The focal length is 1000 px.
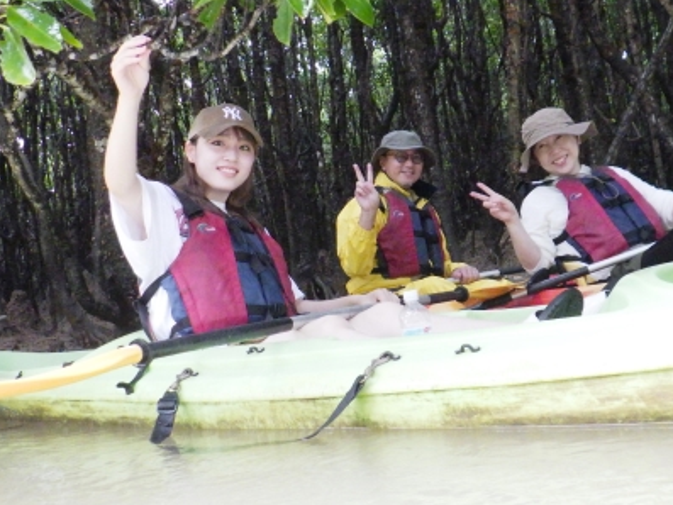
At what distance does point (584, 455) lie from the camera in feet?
6.04

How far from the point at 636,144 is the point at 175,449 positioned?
4080 millimetres

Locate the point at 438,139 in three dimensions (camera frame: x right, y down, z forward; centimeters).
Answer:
(53, -59, 520)

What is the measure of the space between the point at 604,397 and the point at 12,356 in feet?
8.57

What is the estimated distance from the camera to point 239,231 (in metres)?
2.84

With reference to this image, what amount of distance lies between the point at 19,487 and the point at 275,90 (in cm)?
376

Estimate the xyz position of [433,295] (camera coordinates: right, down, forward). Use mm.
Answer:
(321, 143, 3308)

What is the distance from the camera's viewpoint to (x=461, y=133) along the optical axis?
6.33 m

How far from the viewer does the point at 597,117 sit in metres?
5.15

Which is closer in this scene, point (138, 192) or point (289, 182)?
point (138, 192)

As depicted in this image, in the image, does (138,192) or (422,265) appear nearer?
(138,192)

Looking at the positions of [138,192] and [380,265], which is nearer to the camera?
[138,192]

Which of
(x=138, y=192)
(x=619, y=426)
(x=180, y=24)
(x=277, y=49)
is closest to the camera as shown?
(x=619, y=426)

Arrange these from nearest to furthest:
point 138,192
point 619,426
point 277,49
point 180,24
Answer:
point 619,426, point 138,192, point 180,24, point 277,49

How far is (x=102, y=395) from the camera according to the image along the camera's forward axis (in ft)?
10.0

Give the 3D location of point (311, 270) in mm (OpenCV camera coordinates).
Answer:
(-144, 102, 5817)

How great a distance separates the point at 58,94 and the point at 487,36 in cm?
297

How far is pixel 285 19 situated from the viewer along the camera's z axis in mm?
2221

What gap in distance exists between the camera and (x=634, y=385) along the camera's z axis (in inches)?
82.3

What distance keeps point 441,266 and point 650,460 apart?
2.34 meters

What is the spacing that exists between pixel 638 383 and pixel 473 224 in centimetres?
441

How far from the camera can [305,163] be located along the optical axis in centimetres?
636

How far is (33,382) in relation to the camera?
8.05 feet
